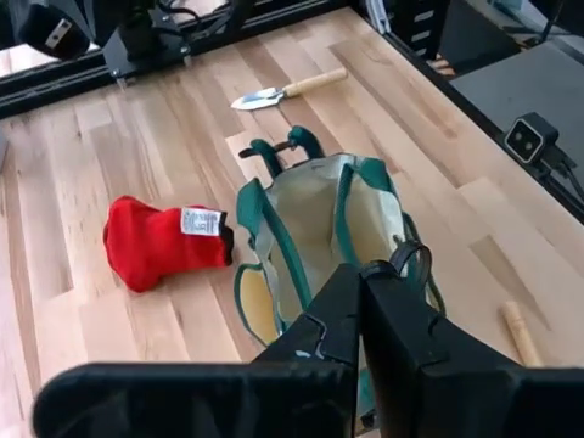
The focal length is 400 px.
### Next: point column 254, row 144 or point column 359, row 152, which is closer to the camera?
(a) point column 359, row 152 (b) point column 254, row 144
(b) point column 254, row 144

### Distance of point column 567, row 180 relative to point column 254, row 144?
(a) 7.6 inches (b) 15.2 inches
(b) 15.2 inches

### Depth ordering question: point column 352, row 119 in front of point column 490, row 256 relative to the camera?
(a) No (b) Yes
(a) No

